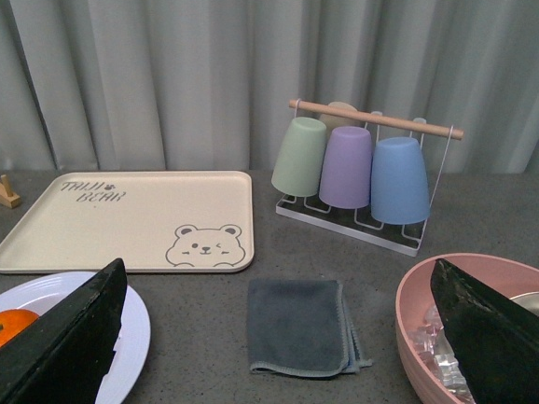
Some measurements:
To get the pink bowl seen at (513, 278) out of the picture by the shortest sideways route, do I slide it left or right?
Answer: right
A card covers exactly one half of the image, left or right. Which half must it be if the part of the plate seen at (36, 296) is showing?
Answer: right
